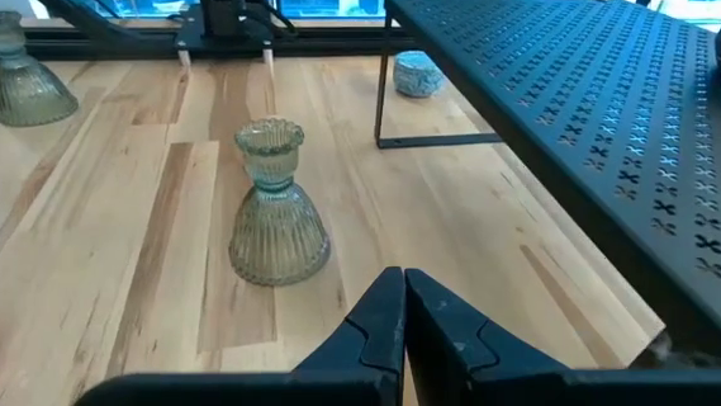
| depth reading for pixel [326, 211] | 328 mm |
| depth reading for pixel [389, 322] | 73 mm |
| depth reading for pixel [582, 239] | 313 mm |
